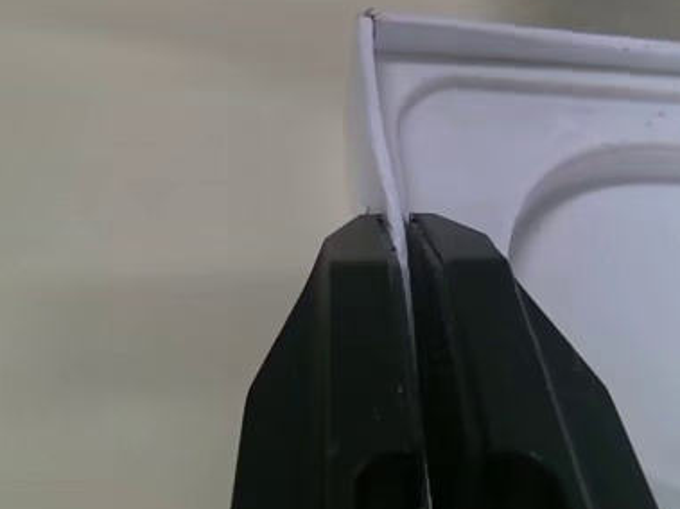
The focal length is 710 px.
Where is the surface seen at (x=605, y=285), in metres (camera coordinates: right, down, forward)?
(0.040, 0.005, 0.108)

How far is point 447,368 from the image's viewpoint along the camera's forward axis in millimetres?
68

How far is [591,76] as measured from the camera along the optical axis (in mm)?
116

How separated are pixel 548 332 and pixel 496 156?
1.72 inches

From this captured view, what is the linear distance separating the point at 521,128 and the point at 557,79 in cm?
1.1

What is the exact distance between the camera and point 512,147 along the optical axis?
10.9 cm

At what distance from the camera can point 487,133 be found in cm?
10.9

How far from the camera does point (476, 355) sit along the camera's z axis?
0.066 m

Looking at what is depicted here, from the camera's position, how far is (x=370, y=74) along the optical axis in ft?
0.341

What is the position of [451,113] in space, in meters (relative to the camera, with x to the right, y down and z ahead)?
(0.017, -0.022, 0.109)

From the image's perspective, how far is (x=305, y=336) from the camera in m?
0.071

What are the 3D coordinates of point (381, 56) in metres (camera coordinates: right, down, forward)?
(0.006, -0.031, 0.110)

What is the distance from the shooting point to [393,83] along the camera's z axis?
10.8 cm

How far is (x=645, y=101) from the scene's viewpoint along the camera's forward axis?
4.65 inches
